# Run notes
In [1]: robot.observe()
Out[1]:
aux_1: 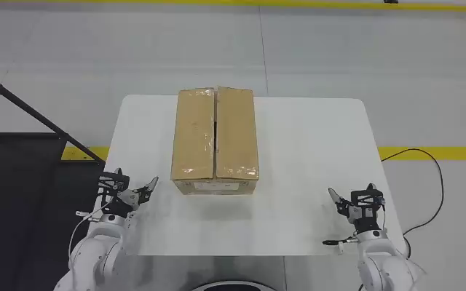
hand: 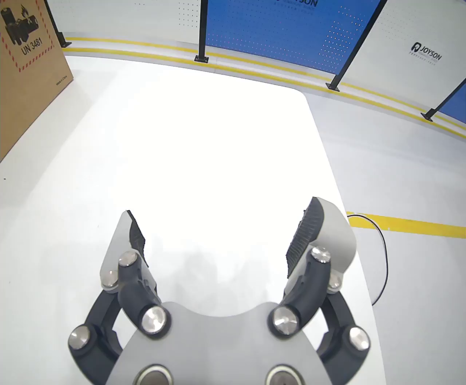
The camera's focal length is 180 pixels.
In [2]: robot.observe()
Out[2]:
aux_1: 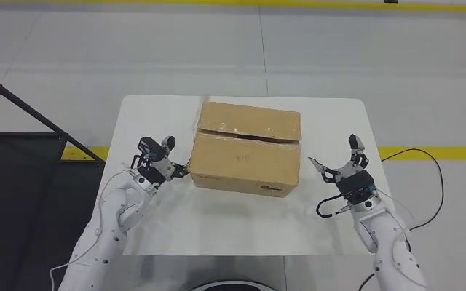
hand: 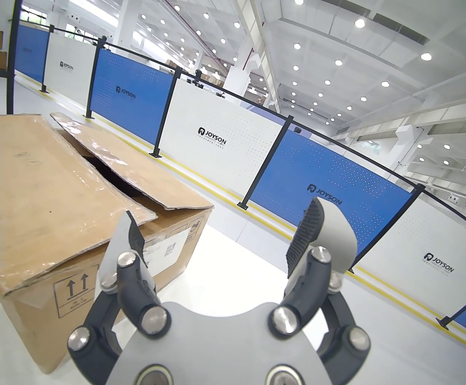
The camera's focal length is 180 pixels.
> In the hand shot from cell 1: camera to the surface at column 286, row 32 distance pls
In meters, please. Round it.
1.6 m
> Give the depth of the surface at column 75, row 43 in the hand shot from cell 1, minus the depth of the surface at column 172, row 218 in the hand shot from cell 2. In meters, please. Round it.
1.2 m
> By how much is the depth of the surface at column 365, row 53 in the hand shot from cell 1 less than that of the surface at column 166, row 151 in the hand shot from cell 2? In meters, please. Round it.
0.9 m
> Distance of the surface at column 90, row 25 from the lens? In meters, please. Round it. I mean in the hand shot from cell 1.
1.6 m
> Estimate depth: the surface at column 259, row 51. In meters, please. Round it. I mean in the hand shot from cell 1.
1.8 m
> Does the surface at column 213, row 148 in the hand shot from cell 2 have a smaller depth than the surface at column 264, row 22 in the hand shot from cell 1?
No
